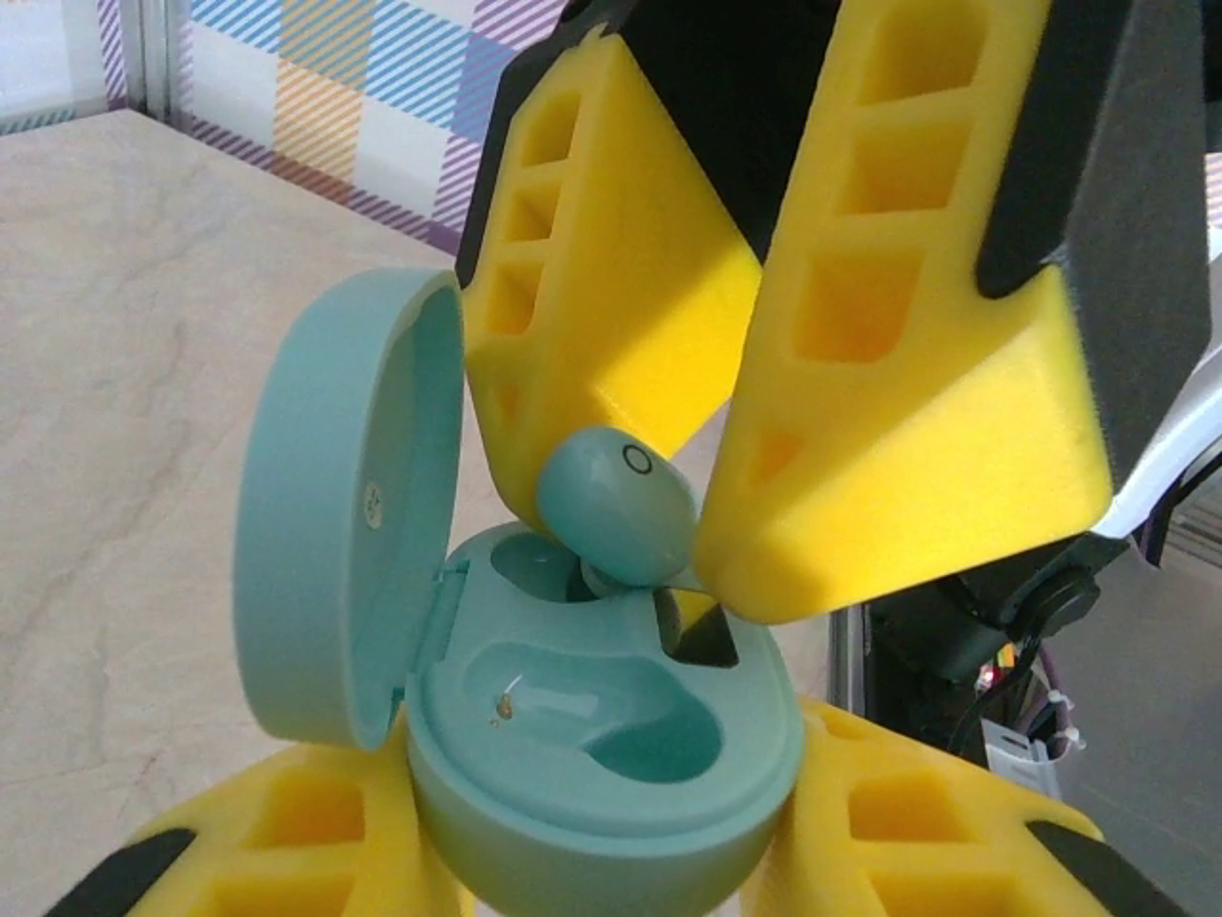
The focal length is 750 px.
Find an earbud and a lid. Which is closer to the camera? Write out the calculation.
Earbud: pixel (613, 497), depth ~ 8.3 cm
Lid: pixel (350, 476), depth ~ 4.8 cm
Comparison: 4.8 < 8.3
Answer: lid
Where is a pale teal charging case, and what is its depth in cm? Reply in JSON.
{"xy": [596, 774], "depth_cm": 6.1}
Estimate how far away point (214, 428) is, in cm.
42.4
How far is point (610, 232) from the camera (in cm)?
9.5
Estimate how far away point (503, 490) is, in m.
0.09
